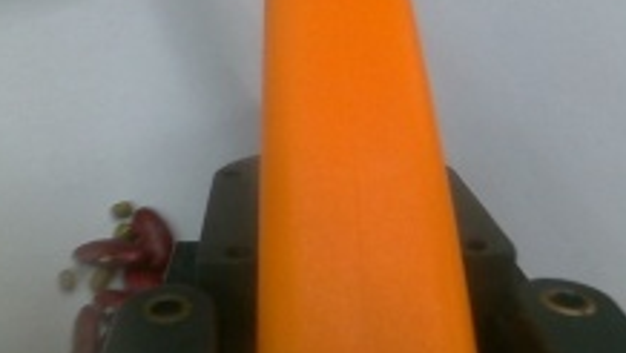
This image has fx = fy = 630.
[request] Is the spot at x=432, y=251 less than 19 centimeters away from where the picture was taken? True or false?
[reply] true
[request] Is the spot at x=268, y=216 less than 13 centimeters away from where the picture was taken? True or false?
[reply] true
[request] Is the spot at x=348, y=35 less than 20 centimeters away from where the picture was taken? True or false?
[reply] true
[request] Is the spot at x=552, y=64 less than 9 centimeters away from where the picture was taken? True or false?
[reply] false
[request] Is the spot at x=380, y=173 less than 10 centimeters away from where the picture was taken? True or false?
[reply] true
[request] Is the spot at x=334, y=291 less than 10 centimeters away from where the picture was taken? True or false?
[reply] true
